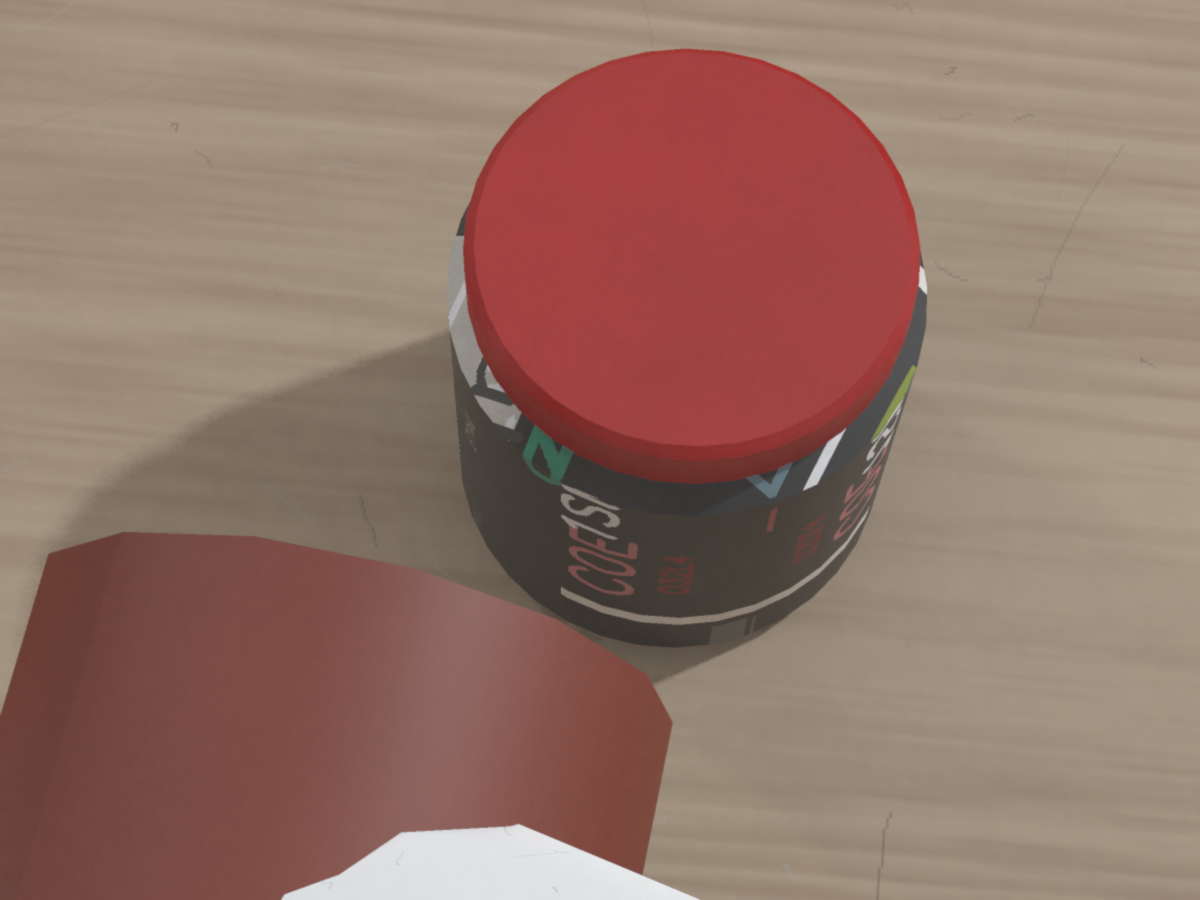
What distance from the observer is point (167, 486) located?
1.879 feet

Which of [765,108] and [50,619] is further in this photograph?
[765,108]

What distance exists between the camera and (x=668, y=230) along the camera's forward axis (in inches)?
18.96

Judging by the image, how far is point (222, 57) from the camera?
0.612 m

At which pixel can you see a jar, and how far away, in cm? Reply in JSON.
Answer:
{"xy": [681, 343], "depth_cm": 47.3}

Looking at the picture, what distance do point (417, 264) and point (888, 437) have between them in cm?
13.5

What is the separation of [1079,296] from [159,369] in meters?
0.204

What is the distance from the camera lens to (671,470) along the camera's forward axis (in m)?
0.472

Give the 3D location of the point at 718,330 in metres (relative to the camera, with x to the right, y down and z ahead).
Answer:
(0.021, -0.021, 0.474)

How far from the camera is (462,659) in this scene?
0.809ft

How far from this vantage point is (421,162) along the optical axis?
60.3 cm

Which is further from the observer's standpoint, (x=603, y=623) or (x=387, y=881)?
(x=603, y=623)

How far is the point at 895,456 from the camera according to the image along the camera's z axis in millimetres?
578

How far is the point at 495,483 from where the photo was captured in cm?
51.8

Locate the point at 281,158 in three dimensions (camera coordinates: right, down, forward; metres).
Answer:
(-0.072, -0.066, 0.603)

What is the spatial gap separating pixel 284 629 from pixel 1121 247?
38.8 centimetres

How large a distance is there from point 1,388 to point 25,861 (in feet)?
1.150
